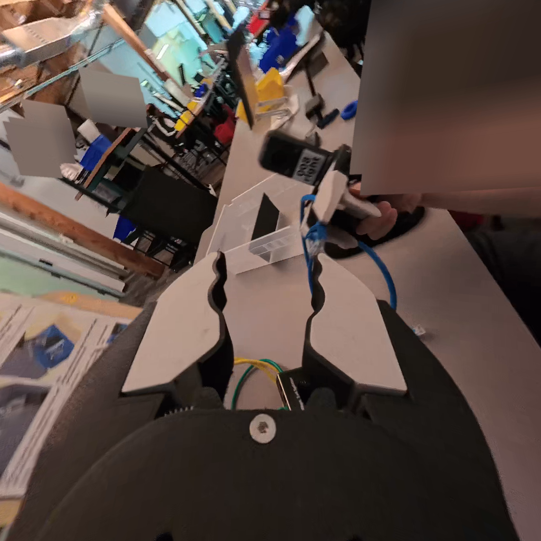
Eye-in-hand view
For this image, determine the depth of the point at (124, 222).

218.4 cm

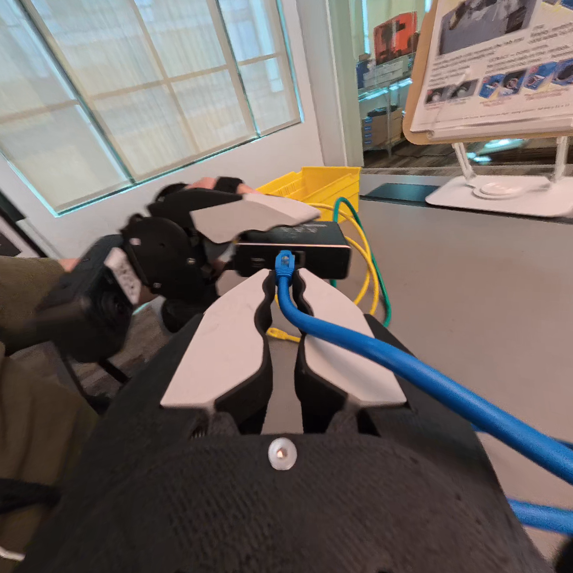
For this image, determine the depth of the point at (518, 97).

35.4 cm

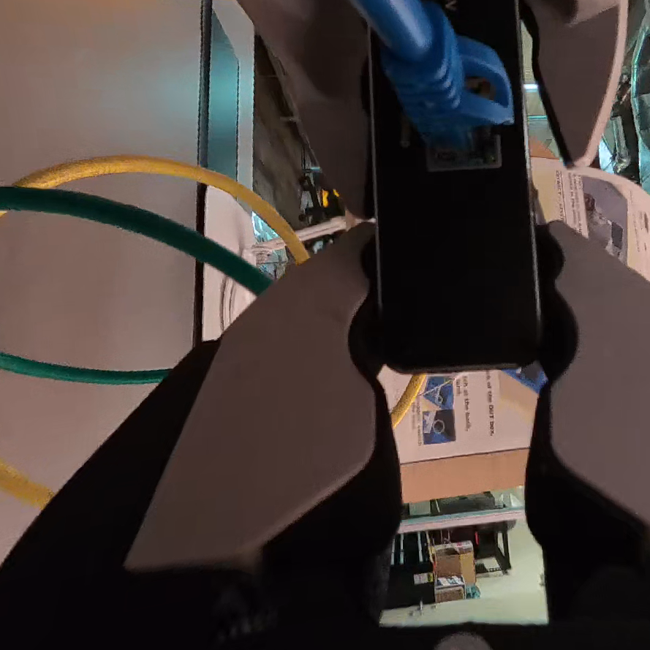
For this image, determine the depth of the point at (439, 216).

10.0 cm

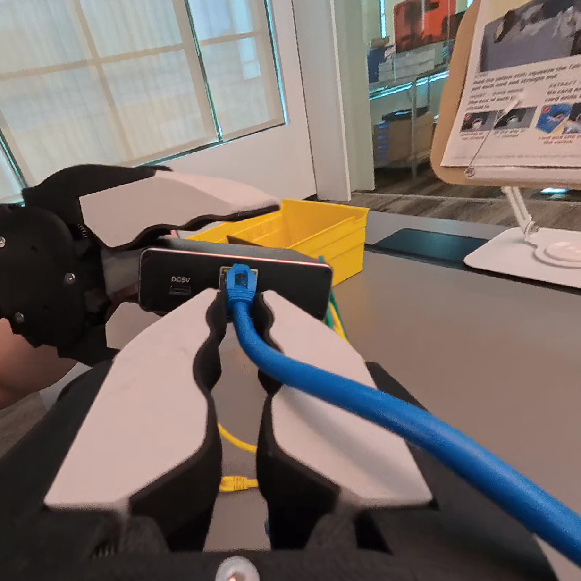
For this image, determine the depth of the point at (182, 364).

9.0 cm

